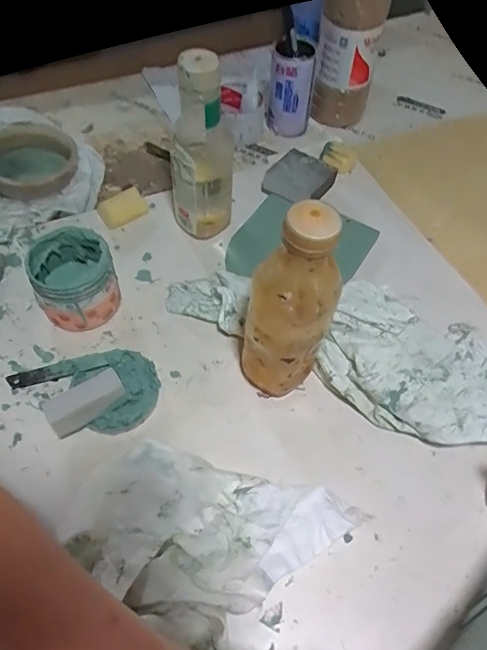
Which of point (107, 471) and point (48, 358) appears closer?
point (107, 471)

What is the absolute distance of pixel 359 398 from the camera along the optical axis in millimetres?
468

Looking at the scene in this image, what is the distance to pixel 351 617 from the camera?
38.5 cm

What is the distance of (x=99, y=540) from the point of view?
0.369m

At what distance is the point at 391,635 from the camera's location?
1.239 feet

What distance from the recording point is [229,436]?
0.458 m

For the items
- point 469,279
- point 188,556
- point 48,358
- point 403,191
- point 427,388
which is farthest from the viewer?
point 403,191

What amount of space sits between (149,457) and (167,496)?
3.5cm

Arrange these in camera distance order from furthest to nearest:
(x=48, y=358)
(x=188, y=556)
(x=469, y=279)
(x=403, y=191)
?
(x=403, y=191) > (x=469, y=279) > (x=48, y=358) > (x=188, y=556)

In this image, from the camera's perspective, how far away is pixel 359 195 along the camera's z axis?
65.2 cm

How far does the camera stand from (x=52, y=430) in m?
0.446

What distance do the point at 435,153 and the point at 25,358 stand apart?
631 mm

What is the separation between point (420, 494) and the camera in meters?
0.439

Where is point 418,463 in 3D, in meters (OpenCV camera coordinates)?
(0.163, 0.128, 0.454)

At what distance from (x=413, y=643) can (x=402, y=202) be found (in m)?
0.501

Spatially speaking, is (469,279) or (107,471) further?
(469,279)

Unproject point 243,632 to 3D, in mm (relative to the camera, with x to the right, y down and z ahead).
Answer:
(0, 233, 371)

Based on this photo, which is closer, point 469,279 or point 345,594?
point 345,594

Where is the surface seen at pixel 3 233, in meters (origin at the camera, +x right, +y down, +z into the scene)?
(-0.272, -0.103, 0.554)

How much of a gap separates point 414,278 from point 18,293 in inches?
17.63

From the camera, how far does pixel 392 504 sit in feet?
1.418

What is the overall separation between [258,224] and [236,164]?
0.587 feet

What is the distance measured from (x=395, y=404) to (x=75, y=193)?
477 millimetres
